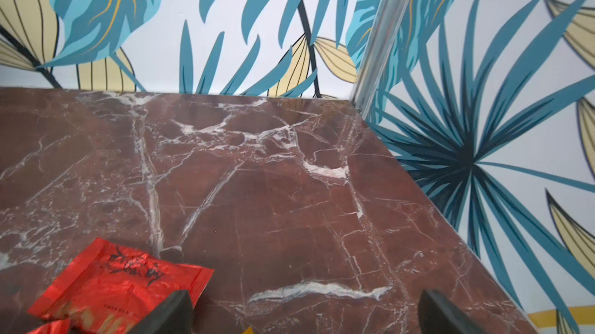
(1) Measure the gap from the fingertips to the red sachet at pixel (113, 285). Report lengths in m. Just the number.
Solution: 0.148
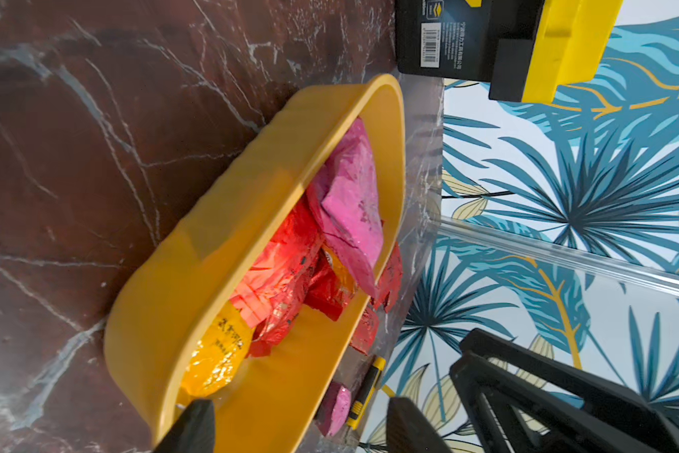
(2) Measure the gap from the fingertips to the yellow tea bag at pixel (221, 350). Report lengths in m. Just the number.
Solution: 0.087
